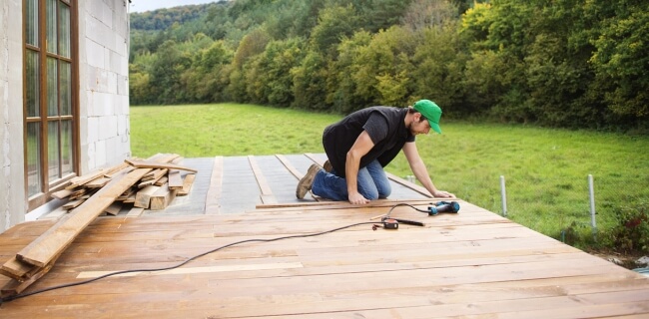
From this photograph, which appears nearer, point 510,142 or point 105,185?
point 105,185

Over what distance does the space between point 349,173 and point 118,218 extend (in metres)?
1.59

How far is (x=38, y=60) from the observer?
3.84 metres

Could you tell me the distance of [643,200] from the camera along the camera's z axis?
974 cm

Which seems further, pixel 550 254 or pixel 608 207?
pixel 608 207

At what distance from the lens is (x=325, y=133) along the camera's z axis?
4.18 meters

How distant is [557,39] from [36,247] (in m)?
19.2

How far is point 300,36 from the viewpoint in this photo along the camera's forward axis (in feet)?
123

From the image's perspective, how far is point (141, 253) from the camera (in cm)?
271

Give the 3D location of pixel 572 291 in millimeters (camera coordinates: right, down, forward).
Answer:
(1001, 534, 2141)

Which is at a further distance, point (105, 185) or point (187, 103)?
point (187, 103)

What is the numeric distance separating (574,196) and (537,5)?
36.8 ft

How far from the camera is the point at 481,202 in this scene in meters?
11.4

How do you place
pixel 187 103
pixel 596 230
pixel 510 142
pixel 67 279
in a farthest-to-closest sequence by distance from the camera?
1. pixel 187 103
2. pixel 510 142
3. pixel 596 230
4. pixel 67 279

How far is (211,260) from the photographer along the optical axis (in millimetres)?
2598

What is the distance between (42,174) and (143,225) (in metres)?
1.16

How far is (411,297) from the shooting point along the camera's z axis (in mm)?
2084

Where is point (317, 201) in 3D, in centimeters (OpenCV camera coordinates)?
(-6, 34, 421)

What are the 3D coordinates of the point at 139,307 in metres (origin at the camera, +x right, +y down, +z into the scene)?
(-0.69, 0.55, 1.99)

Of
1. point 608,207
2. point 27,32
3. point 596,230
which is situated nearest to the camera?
point 27,32

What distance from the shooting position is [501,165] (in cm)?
1443

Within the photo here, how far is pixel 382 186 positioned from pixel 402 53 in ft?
66.6

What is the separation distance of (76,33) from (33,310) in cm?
335
